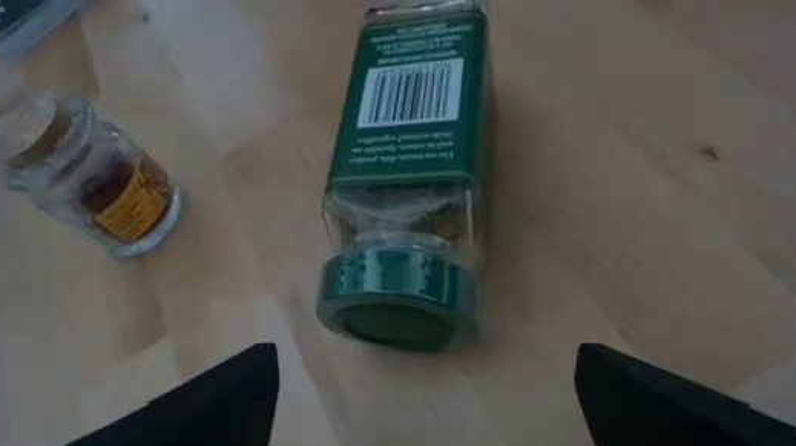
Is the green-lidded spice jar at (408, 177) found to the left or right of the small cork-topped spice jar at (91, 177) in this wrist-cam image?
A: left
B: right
B
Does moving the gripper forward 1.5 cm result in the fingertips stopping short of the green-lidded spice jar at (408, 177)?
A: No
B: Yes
B
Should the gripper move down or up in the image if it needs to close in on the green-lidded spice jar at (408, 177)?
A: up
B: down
A
